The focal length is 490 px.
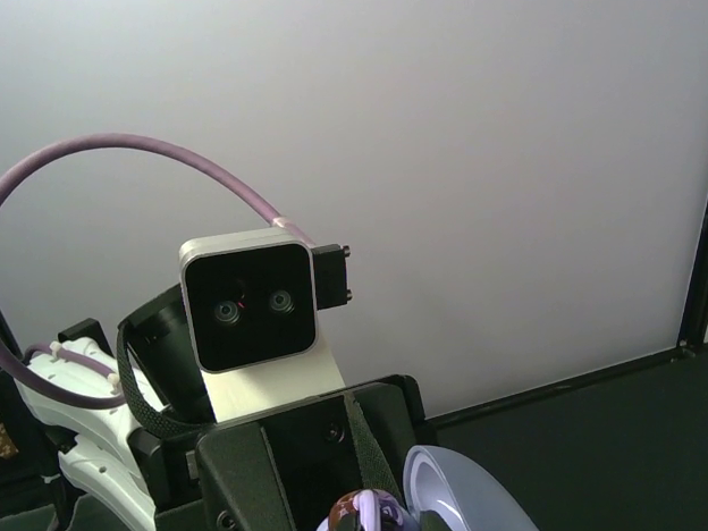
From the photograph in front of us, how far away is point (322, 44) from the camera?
0.539m

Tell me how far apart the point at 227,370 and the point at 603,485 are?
0.600m

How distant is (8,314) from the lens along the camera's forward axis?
58.6 centimetres

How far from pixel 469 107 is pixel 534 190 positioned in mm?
158

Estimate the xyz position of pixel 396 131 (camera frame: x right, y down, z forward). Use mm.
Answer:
(53, -164, 598)

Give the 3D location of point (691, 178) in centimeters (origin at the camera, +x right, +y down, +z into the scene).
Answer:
(52.3, -13.5, 72.9)

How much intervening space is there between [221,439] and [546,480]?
1.904 ft

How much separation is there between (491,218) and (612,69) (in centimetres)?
24.8

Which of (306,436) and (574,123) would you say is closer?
(306,436)

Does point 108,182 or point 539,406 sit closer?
point 108,182

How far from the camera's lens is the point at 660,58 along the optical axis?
0.637 meters

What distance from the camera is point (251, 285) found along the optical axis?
0.165 metres

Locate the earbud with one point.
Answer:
(362,516)

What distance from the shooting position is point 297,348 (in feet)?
0.590

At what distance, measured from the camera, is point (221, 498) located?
145 millimetres

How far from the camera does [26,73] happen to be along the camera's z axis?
49.0 cm

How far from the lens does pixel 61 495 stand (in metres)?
0.643

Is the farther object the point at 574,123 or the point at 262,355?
the point at 574,123
